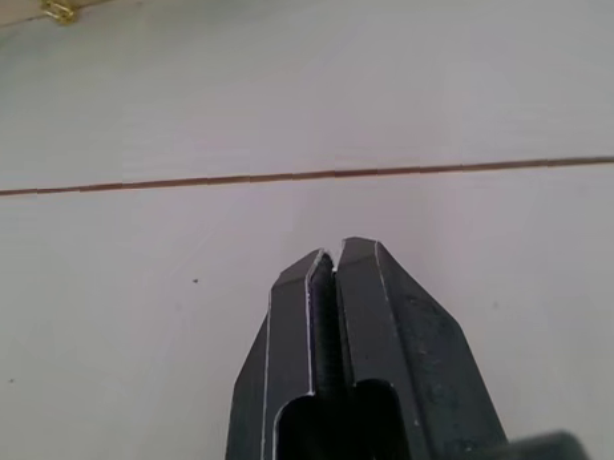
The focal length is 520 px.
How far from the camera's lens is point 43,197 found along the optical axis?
0.738ft

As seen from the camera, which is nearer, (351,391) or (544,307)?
(351,391)

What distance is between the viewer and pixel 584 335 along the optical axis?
0.410 ft

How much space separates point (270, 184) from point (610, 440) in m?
0.125

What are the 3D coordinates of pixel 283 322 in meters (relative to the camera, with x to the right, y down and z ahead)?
(-0.003, 0.014, 0.077)

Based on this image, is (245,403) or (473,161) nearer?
(245,403)

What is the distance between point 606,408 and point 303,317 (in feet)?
0.266

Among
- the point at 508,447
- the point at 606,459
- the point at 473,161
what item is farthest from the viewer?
the point at 473,161

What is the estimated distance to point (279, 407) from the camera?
0.064 m

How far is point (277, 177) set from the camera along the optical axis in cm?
18.8

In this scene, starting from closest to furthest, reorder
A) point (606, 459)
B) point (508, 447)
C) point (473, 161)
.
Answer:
point (508, 447) < point (606, 459) < point (473, 161)

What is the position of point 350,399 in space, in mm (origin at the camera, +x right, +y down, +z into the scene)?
(5, 21, 65)

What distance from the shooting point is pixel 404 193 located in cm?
16.7

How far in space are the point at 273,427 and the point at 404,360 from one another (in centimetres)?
1.8

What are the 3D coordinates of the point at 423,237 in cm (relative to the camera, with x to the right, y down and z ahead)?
(3.4, 0.2, 15.2)

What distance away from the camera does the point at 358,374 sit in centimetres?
6.3

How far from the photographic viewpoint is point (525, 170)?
16.7 cm

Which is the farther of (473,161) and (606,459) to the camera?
(473,161)

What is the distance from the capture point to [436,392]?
0.195 ft

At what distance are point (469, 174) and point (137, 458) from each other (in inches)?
5.05

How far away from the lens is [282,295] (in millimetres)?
82

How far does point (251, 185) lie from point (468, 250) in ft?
0.266
